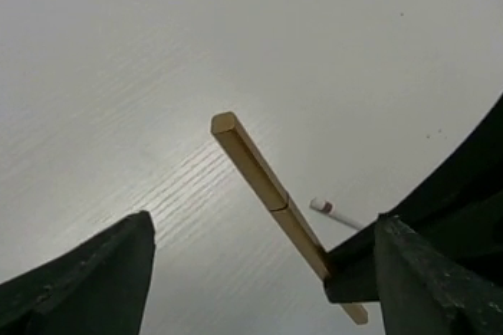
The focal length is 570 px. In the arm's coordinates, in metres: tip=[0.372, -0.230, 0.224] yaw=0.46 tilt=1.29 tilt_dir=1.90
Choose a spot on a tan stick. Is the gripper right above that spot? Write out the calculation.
Tan stick: pixel (288, 212)
Spot straight below the gripper: (134, 313)
Error right in the image ≈ 0.016 m
Error up in the image ≈ 0.011 m
Image right, in the arm's axes = (cos(yaw), sin(yaw)) = (cos(0.46), sin(0.46)) = (0.896, 0.444)
Image up, in the arm's axes = (-sin(yaw), cos(yaw)) = (-0.444, 0.896)
Move = error right × image right + error up × image up = 0.016 × (0.896, 0.444) + 0.011 × (-0.444, 0.896) = (0.009, 0.017) m
New position = tip + move = (0.372, -0.230) + (0.009, 0.017) = (0.381, -0.213) m
Length of the move = √(0.009² + 0.017²) = 0.019 m
Lined up (within 0.02 m)? 0.019 < 0.02, so yes
